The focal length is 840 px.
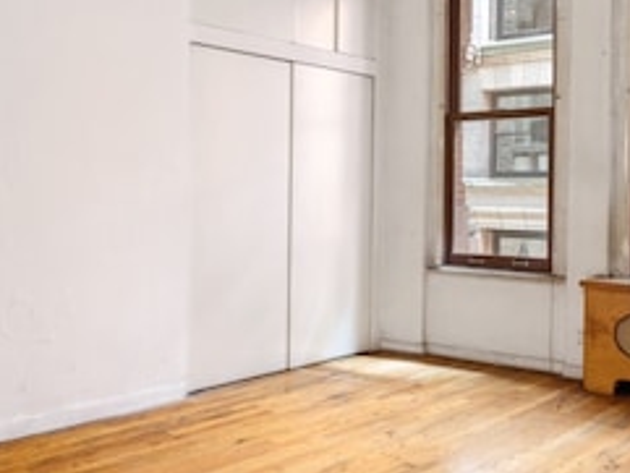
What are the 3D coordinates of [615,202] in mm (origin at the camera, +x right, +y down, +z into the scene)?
(1829, -223, 5622)

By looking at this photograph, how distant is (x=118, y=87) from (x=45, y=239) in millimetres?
917

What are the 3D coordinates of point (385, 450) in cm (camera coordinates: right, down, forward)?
(30, 98, 401)

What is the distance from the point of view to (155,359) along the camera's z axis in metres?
4.67

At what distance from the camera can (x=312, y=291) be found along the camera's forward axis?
593 centimetres

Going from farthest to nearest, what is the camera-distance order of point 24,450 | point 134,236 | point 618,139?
point 618,139 > point 134,236 > point 24,450

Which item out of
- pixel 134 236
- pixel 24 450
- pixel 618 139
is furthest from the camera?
pixel 618 139

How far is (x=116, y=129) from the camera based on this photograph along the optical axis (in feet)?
14.2

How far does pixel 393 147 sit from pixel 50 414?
3.40 metres

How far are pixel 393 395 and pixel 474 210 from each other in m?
1.80

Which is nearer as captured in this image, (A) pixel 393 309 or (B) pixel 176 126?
(B) pixel 176 126

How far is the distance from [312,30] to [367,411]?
2.57 meters

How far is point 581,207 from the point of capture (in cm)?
573

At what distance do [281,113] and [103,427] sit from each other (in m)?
2.38

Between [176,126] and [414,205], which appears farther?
[414,205]

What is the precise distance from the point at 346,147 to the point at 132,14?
7.22 feet

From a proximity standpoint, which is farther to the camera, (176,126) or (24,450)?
(176,126)

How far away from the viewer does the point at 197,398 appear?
4875 mm

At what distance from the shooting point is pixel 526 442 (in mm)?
4260

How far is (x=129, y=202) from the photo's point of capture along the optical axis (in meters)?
4.43

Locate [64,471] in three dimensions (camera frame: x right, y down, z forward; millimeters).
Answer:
(-1069, 997, 3485)

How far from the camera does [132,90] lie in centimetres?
440

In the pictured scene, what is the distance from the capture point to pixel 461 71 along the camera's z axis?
20.5 ft
